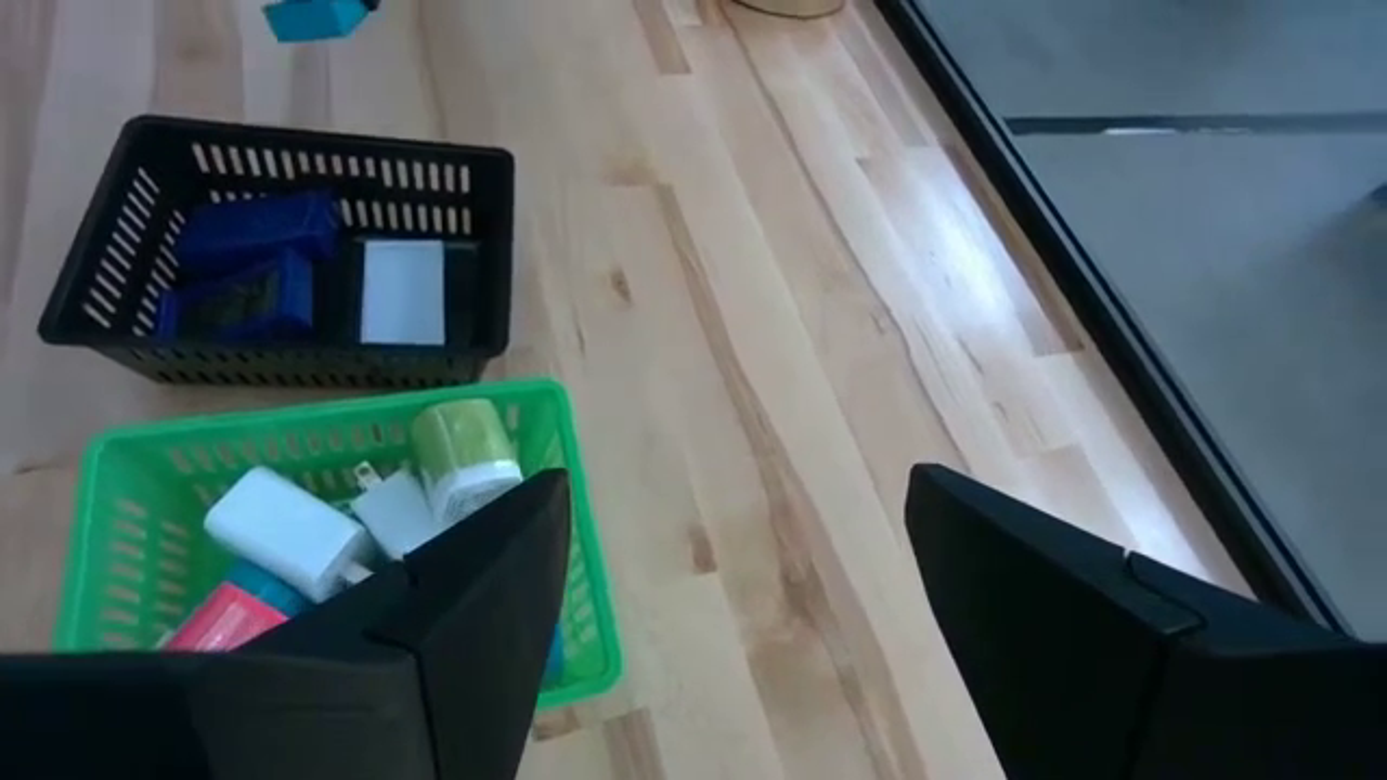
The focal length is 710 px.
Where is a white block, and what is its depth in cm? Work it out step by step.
Position in the image: (402, 291)
Opposite edges: (363, 292), (443, 292)
Size in the image = 443 − 363 = 80 px
True size ≈ 3.4 cm
Distance from the camera = focal length × true size / size in the image = 710 × 3.4 / 80 = 30.2 cm
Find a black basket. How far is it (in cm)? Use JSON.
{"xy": [284, 248], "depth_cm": 29.9}
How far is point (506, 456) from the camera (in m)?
0.245
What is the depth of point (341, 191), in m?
0.326
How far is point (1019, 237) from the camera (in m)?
0.459
